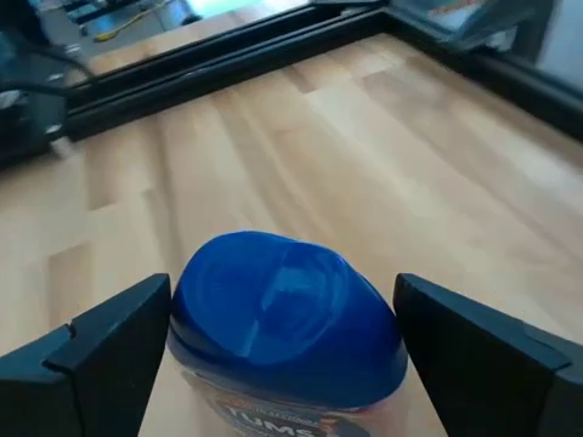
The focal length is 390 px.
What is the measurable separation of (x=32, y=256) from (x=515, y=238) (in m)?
0.284

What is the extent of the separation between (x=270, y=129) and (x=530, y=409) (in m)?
0.260

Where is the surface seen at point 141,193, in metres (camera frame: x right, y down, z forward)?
(-0.106, -0.018, 0.268)

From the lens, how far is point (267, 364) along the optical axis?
3.44 inches

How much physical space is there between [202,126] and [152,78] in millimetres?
98

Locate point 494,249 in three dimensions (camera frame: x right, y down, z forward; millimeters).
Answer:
(100, 15, 206)

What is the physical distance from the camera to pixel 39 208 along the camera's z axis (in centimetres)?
27.2

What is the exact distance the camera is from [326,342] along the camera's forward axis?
90 mm

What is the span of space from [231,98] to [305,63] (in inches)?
3.13

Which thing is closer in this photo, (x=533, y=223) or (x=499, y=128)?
(x=533, y=223)

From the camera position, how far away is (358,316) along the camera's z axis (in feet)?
0.313

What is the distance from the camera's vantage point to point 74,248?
24.0 centimetres

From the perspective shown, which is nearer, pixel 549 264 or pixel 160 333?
pixel 160 333

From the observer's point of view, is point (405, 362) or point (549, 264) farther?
point (549, 264)

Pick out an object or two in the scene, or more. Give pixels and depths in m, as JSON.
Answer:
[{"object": "blue bottle", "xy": [282, 317], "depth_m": 0.093}]

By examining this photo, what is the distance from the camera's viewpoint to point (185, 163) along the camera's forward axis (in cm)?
28.6

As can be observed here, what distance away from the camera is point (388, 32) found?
380mm

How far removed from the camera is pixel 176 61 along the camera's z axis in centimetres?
36.8
